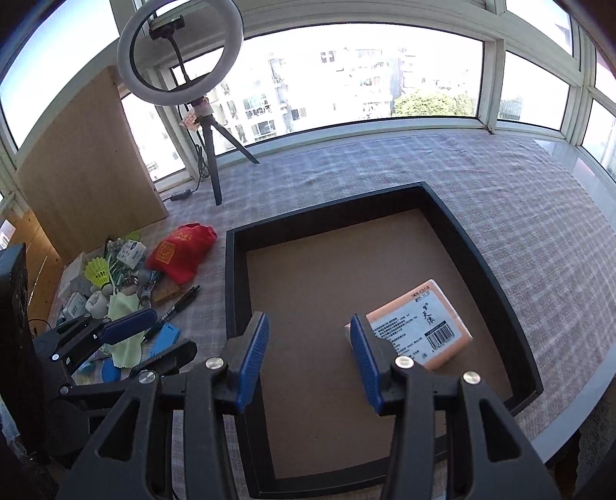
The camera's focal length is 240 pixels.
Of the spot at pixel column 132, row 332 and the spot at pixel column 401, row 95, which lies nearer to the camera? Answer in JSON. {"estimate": "spot at pixel column 132, row 332"}
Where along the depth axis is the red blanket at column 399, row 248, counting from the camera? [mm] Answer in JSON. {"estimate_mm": null}
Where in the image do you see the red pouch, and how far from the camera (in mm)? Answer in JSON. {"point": [181, 254], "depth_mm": 337}
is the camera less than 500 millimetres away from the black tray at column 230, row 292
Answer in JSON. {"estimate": true}
